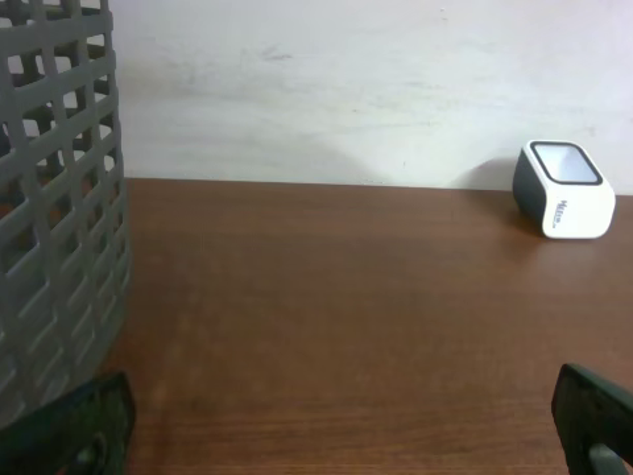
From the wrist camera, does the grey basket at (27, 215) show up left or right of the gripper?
left

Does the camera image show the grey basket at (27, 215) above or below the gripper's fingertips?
Above.

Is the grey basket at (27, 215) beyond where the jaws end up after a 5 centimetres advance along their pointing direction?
Yes.

